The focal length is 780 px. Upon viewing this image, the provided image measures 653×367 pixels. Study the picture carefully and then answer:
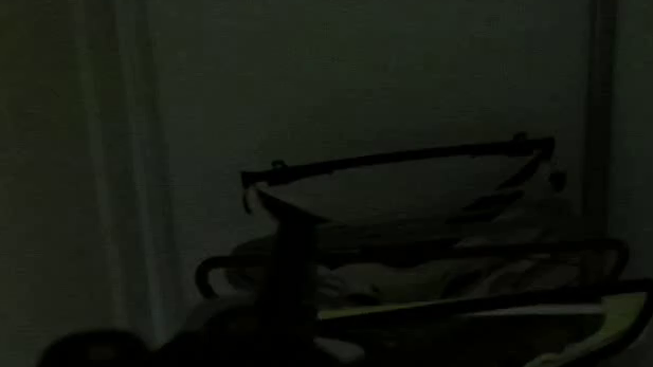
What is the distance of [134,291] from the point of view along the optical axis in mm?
1069

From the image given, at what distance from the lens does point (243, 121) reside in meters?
1.127

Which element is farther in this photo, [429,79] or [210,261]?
[429,79]

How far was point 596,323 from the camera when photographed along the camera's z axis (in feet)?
2.164

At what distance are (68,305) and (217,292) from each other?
237 mm

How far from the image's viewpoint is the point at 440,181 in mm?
972

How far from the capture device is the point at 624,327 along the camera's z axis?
66.0 centimetres

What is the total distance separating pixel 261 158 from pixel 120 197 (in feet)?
0.697

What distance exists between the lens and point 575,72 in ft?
3.625

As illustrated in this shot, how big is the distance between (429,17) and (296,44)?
19.1cm

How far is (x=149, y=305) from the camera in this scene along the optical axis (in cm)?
111.6

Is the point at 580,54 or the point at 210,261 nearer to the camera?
the point at 210,261

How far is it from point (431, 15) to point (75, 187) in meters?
0.526

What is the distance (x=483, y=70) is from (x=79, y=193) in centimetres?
57.0

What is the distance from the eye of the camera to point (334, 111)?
112.3cm

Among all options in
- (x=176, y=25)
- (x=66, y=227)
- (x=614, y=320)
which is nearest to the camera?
(x=614, y=320)

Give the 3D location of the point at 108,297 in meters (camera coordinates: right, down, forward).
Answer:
(-0.272, 0.143, 1.000)

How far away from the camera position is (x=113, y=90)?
40.10 inches

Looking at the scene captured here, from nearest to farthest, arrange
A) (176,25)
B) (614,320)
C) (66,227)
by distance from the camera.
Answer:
(614,320) < (66,227) < (176,25)

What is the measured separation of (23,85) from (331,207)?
379 millimetres

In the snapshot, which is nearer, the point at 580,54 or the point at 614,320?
the point at 614,320

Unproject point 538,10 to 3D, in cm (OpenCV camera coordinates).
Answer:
(30.1, -24.7, 108.1)

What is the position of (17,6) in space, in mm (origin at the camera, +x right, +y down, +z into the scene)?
(-317, -183, 819)
